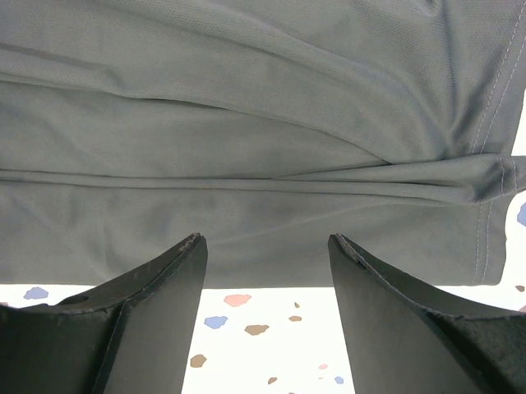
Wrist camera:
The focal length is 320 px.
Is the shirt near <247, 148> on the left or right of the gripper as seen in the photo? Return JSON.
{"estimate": "left"}
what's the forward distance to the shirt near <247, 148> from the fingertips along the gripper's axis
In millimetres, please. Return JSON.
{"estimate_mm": 77}
